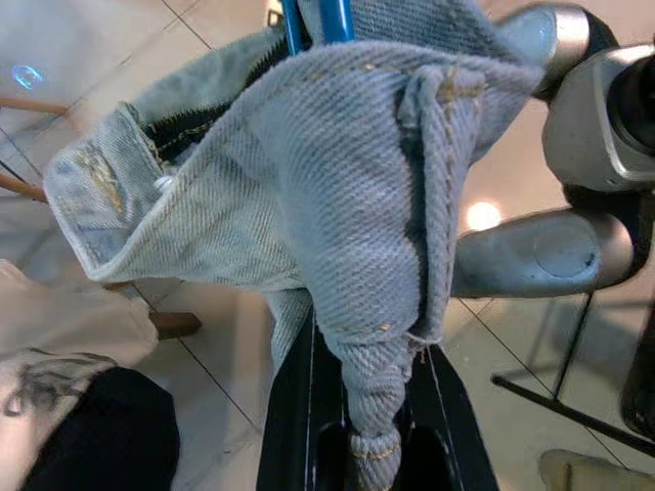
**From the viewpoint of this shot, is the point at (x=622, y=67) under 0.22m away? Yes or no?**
No.

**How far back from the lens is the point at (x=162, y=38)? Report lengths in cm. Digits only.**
97.5

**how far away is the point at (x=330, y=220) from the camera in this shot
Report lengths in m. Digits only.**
0.062

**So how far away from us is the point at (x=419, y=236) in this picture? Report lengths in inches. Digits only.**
2.5

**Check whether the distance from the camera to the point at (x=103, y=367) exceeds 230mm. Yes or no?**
Yes.

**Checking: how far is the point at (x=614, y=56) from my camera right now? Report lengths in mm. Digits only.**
300

